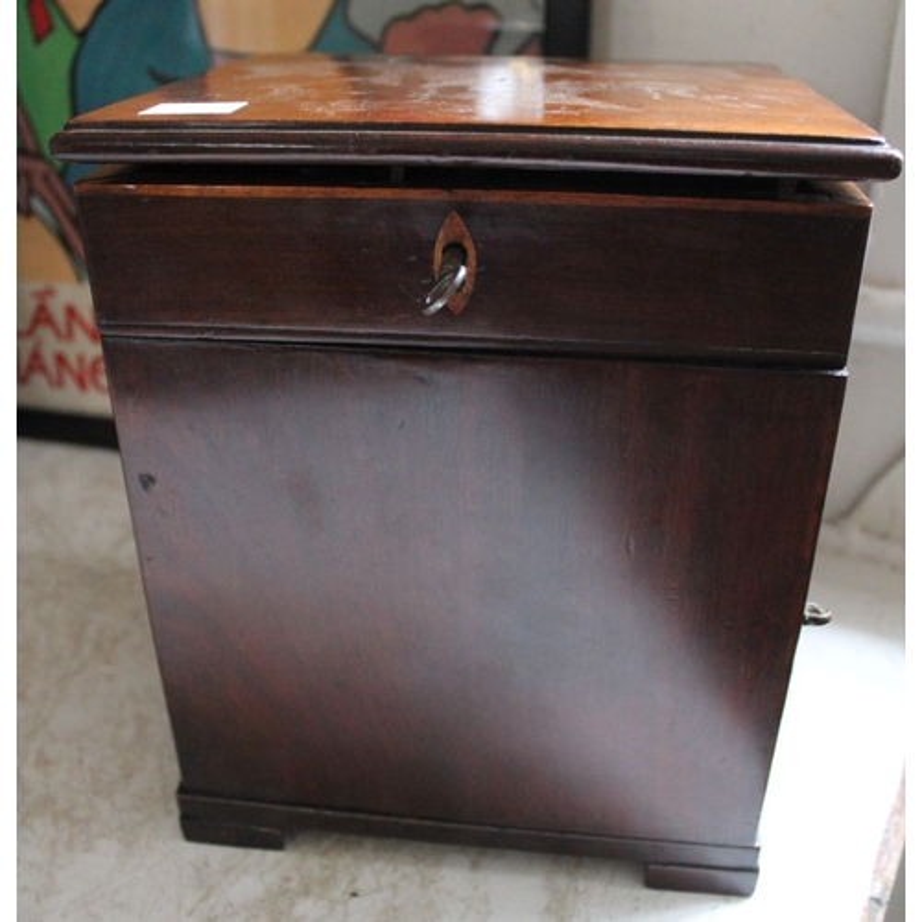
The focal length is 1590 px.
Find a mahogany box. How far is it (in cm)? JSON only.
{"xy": [482, 439], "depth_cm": 54.1}
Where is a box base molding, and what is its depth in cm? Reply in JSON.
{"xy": [294, 821], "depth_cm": 62.9}
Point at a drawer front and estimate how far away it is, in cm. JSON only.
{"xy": [513, 273], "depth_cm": 51.5}
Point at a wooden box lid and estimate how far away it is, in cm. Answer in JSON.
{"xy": [487, 120], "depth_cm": 50.6}
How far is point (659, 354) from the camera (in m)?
0.523
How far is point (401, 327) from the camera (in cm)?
52.8
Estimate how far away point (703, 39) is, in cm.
74.2
